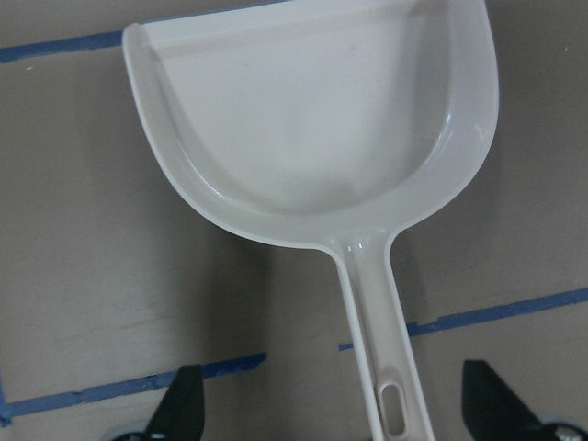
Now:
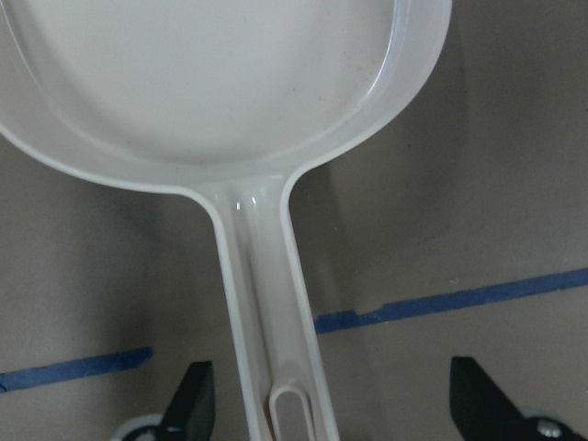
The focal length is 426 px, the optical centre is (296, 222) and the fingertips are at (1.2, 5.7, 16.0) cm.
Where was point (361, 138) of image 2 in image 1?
[439, 206]
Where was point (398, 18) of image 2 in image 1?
[451, 102]
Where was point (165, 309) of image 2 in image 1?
[275, 324]
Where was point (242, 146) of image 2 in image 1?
[335, 200]
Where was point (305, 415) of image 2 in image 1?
[402, 403]
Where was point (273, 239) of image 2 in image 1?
[377, 276]
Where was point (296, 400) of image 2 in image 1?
[396, 392]
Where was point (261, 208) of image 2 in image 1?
[367, 252]
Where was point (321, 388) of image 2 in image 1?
[417, 383]
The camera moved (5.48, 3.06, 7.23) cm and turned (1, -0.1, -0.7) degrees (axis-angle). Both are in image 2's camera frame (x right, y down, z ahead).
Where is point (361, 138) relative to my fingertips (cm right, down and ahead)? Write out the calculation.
Match in image 1: (439, 206)
Lens distortion: small
With the camera's turn undone = (439, 206) rotated by (-1, 0.1, 0.7) degrees = (440, 215)
Parallax in x = 440 - 361 = 79 px
Pixels from centre = 440 - 296 = 144 px
Depth = (focal length * move right - pixels from centre * move ahead) / parallax = (426 * 5.48 - 144 * 7.23) / 79 = (2334.48 - 1041.12) / 79 = 1293.36 / 79 = 16.4 cm
Right of the camera = (x - centre x) * depth / focal length = (361 - 296) * 16.4 / 426 = 2.5 cm
Down from the camera = (y - centre y) * depth / focal length = (138 - 222) * 16.4 / 426 = -3.2 cm
Offset = (right, down, depth) - fingertips = (2.5, -3.2, 16.4) - (1.2, 5.7, 16.0) = (1.3, -8.9, 0.4) cm
Would closing now pinch that exact spot? no
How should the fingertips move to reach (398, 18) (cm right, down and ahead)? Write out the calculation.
Match in image 1: (451, 102)
Lens distortion: small
With the camera's turn undone = (451, 102) rotated by (-1, 0.1, 0.7) degrees = (453, 112)
Parallax in y = 112 - 18 = 94 px
Pixels from centre = 112 - 222 = -110 px
Depth = (focal length * move down - pixels from centre * move ahead) / parallax = (426 * 3.06 - (-110) * 7.23) / 94 = (1303.56 - (-795.3)) / 94 = 2098.86 / 94 = 22.3 cm
Right of the camera = (x - centre x) * depth / focal length = (398 - 296) * 22.3 / 426 = 5.3 cm
Down from the camera = (y - centre y) * depth / focal length = (18 - 222) * 22.3 / 426 = -10.7 cm
Offset = (right, down, depth) - fingertips = (5.3, -10.7, 22.3) - (1.2, 5.7, 16.0) = (4.1, -16.4, 6.3) cm
Would closing now pinch that exact spot? no
